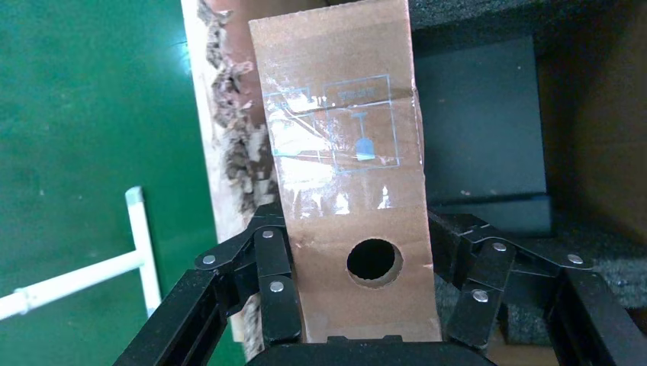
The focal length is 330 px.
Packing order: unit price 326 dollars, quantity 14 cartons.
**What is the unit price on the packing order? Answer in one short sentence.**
The unit price is 326 dollars.

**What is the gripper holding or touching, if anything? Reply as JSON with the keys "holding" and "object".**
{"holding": true, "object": "brown cardboard piece with a round hole"}

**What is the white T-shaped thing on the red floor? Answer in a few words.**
The floor is green, not red; it looks like a pipe.

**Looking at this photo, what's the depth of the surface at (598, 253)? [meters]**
0.298 m

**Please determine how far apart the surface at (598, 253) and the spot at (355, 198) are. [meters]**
0.299 m

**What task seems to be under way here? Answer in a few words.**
Packing or unpacking a box

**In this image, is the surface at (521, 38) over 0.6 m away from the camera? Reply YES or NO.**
NO

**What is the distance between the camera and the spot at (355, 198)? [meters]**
0.125 m

